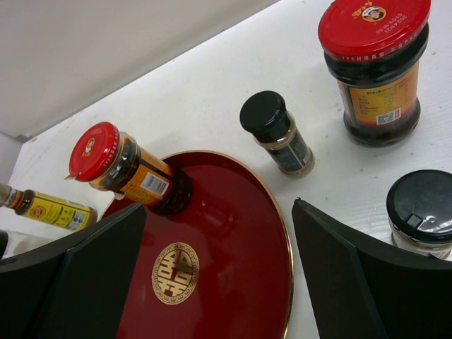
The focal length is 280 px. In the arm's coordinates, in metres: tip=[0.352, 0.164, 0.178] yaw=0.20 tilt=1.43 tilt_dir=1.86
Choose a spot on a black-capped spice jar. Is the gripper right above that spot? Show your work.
Black-capped spice jar: at (265, 118)
Going straight down, the gripper lands at: (304, 262)
Gap right in the image ≈ 0.015 m (measured in the arm's xy plane; from this camera angle, the point appears left of the landing spot)
Gap up in the image ≈ 0.093 m
Image right, in the arm's axes = (cos(yaw), sin(yaw)) = (cos(0.20), sin(0.20)) = (0.980, 0.199)
Image up, in the arm's axes = (-sin(yaw), cos(yaw)) = (-0.199, 0.980)
Move = gap right · image right + gap up · image up = 0.015 · (0.980, 0.199) + 0.093 · (-0.199, 0.980) = (-0.004, 0.094) m
Goal = tip + move = (0.352, 0.164) + (-0.004, 0.094) = (0.348, 0.258) m
Distance to move = √((-0.004)² + 0.094²) = 0.094 m
Lined up (within 0.02 m)? 0.094 ≥ 0.02, so no
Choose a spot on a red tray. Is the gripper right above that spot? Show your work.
Red tray: at (212, 278)
Going straight down, the gripper lands at: (304, 262)
Gap right in the image ≈ -0.101 m
Gap up in the image ≈ -0.005 m
Image right, in the arm's axes = (cos(yaw), sin(yaw)) = (cos(0.20), sin(0.20)) = (0.980, 0.199)
Image up, in the arm's axes = (-sin(yaw), cos(yaw)) = (-0.199, 0.980)
Move = gap right · image right + gap up · image up = -0.101 · (0.980, 0.199) + (-0.005) · (-0.199, 0.980) = (-0.098, -0.025) m
Goal = tip + move = (0.352, 0.164) + (-0.098, -0.025) = (0.254, 0.139) m
Distance to move = √((-0.098)² + (-0.025)²) = 0.101 m
Lined up (within 0.02 m)? 0.101 ≥ 0.02, so no
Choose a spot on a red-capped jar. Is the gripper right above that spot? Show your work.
Red-capped jar: at (109, 160)
Going straight down, the gripper lands at: (304, 262)
Gap right in the image ≈ -0.131 m
Gap up in the image ≈ 0.083 m
Image right, in the arm's axes = (cos(yaw), sin(yaw)) = (cos(0.20), sin(0.20)) = (0.980, 0.199)
Image up, in the arm's axes = (-sin(yaw), cos(yaw)) = (-0.199, 0.980)
Move = gap right · image right + gap up · image up = -0.131 · (0.980, 0.199) + 0.083 · (-0.199, 0.980) = (-0.145, 0.055) m
Goal = tip + move = (0.352, 0.164) + (-0.145, 0.055) = (0.207, 0.219) m
Distance to move = √((-0.145)² + 0.055²) = 0.155 m
Lined up (within 0.02 m)? 0.155 ≥ 0.02, so no
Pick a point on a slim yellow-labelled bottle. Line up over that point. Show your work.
Slim yellow-labelled bottle: at (46, 208)
Going straight down, the gripper lands at: (304, 262)
Gap right in the image ≈ -0.323 m
Gap up in the image ≈ 0.093 m
Image right, in the arm's axes = (cos(yaw), sin(yaw)) = (cos(0.20), sin(0.20)) = (0.980, 0.199)
Image up, in the arm's axes = (-sin(yaw), cos(yaw)) = (-0.199, 0.980)
Move = gap right · image right + gap up · image up = -0.323 · (0.980, 0.199) + 0.093 · (-0.199, 0.980) = (-0.335, 0.027) m
Goal = tip + move = (0.352, 0.164) + (-0.335, 0.027) = (0.017, 0.191) m
Distance to move = √((-0.335)² + 0.027²) = 0.336 m
Lined up already (within 0.02 m)? 0.336 ≥ 0.02, so no
